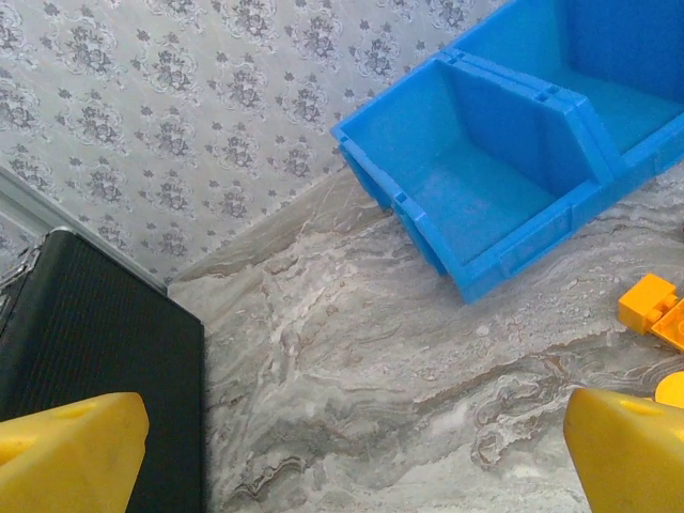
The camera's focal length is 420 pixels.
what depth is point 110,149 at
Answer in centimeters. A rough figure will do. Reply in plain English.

The z-distance from the camera to point 110,149 is 54 cm.

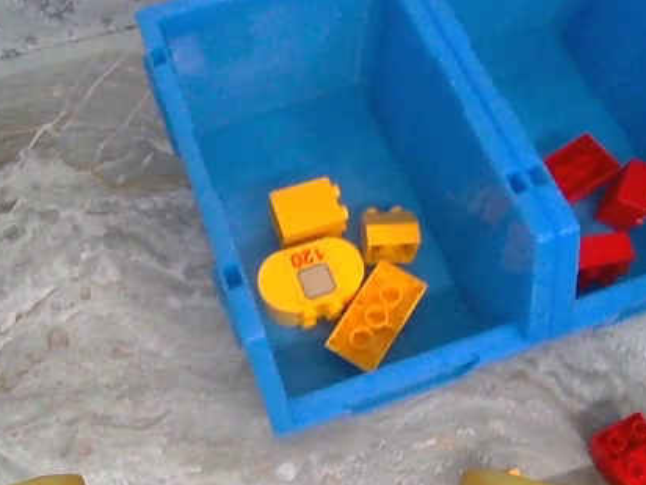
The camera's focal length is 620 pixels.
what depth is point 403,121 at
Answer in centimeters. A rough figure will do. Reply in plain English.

The z-distance from the camera to point 403,121 is 40 cm.

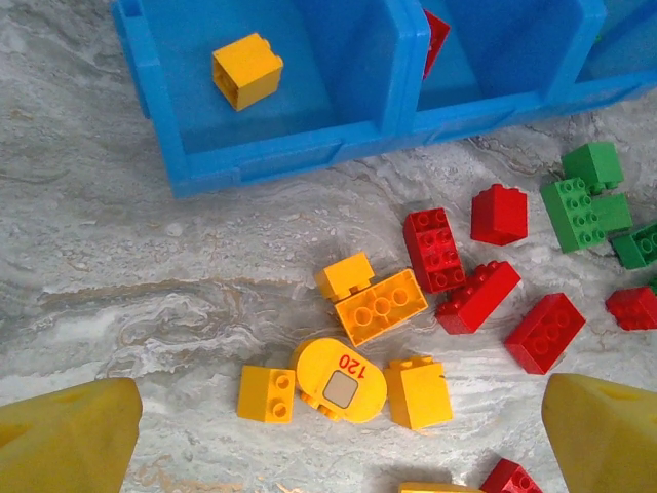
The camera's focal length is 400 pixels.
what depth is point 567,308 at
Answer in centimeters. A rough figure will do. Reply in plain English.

The z-distance from the camera to point 567,308 is 33 cm.

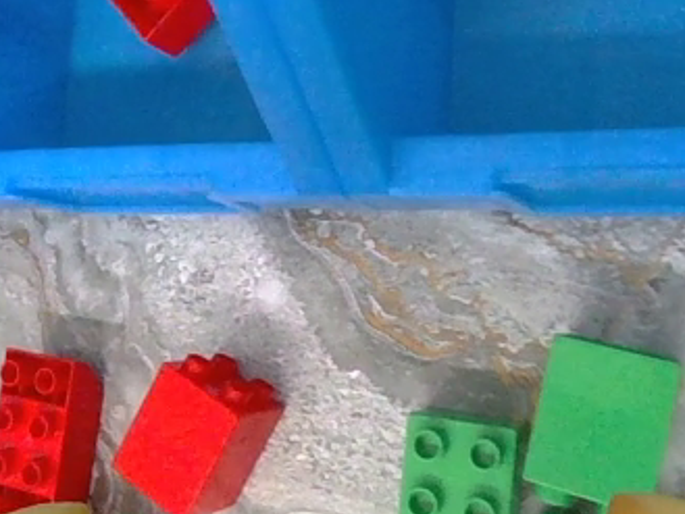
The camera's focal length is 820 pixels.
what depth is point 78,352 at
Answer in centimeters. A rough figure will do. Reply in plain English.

The z-distance from the camera to point 78,352 is 30 cm.

